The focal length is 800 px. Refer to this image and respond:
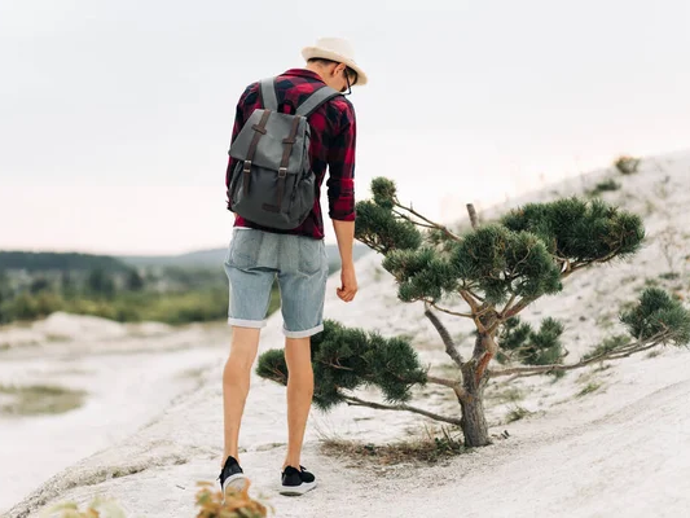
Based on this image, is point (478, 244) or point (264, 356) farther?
point (264, 356)

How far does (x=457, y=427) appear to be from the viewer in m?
4.99

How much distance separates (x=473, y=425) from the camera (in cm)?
439

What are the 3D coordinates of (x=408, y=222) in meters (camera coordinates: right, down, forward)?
(0.35, -0.20, 4.41)

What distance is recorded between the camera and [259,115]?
3.20 meters

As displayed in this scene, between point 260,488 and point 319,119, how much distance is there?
5.74 ft

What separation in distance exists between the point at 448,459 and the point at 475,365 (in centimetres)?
53

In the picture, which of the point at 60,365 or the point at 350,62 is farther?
the point at 60,365

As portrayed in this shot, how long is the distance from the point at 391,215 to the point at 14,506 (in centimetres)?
270

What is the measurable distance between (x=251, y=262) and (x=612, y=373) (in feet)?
11.1

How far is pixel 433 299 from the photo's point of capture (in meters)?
3.71

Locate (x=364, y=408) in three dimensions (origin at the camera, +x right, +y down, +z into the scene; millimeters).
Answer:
(151, 1165, 6228)

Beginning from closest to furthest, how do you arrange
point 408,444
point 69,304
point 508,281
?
1. point 508,281
2. point 408,444
3. point 69,304

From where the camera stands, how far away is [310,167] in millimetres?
3218

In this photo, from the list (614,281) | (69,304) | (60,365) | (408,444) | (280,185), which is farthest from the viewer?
(69,304)

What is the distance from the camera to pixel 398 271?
3.69 m

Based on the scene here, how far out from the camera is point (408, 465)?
4.26 meters

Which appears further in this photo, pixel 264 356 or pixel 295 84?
pixel 264 356

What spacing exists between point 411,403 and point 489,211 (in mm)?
5730

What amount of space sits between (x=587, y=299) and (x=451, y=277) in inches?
213

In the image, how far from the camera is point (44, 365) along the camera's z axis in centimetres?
1370

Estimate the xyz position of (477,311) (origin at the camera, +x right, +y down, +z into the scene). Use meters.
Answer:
(0.68, 0.27, 4.13)

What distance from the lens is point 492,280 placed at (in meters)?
3.65
